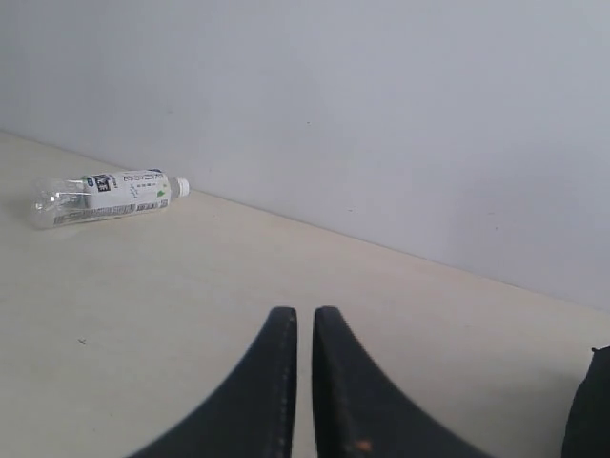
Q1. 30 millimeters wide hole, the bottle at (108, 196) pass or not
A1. No.

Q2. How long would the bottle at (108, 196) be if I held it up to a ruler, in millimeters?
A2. 224 millimeters.

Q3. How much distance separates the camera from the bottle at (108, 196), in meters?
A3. 0.638 meters.

